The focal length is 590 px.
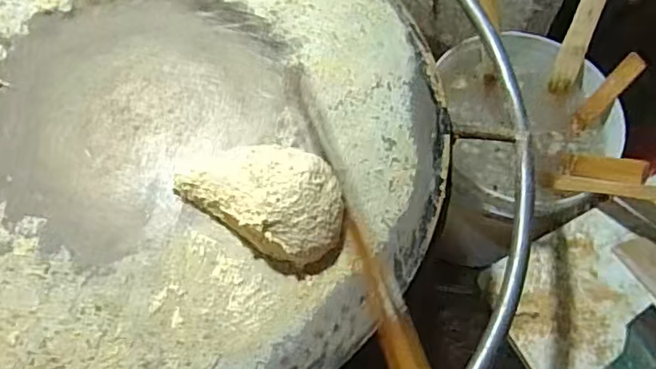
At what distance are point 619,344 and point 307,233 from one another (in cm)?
43.8

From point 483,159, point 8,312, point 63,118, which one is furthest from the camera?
point 483,159

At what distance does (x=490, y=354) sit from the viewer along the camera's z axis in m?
0.53

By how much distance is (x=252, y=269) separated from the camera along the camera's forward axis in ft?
1.74

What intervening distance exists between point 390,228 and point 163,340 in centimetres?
22.5

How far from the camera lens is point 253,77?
2.055 feet

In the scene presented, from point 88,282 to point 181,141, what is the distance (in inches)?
6.32

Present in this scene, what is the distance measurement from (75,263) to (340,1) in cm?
40.0

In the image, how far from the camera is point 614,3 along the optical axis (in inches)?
47.13

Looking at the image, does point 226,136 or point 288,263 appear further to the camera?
point 226,136

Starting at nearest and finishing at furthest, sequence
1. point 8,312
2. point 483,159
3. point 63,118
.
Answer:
point 8,312 → point 63,118 → point 483,159

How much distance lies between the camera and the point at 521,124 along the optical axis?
63.3 centimetres

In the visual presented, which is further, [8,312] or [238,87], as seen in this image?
[238,87]

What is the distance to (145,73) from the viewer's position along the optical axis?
62.1cm

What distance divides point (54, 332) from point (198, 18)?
1.185ft

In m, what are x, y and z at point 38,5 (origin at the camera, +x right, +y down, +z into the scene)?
(-0.329, -0.204, 0.667)

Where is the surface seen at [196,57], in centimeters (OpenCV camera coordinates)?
(-14.3, -13.7, 63.6)

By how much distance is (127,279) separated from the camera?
20.71 inches

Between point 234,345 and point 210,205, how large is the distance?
127mm

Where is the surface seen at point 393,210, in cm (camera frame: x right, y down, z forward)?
(6.2, 2.5, 56.1)

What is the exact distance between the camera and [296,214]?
507mm

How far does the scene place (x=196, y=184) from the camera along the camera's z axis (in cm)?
54.0

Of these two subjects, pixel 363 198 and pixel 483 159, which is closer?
pixel 363 198
